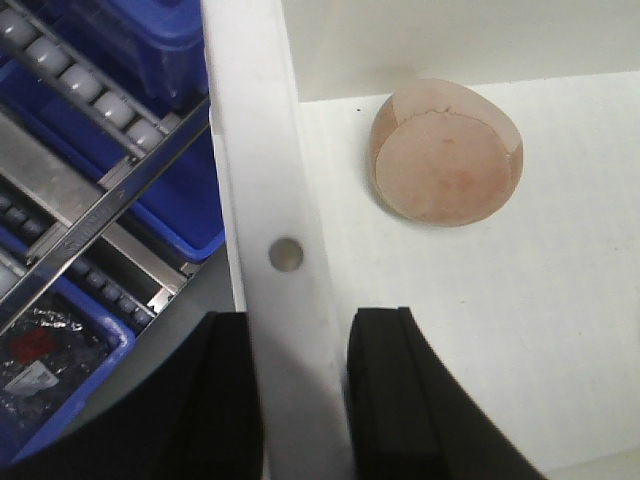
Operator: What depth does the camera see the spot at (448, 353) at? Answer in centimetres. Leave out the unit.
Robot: 30.1
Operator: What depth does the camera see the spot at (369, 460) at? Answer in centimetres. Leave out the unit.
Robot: 6.9
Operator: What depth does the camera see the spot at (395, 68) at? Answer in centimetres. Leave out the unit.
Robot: 29.0
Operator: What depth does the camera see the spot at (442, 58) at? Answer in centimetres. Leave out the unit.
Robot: 29.1
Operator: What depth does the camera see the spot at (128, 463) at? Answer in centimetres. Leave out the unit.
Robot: 6.1
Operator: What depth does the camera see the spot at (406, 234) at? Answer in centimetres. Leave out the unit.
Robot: 30.1
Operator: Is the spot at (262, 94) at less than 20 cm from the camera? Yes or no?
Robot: Yes
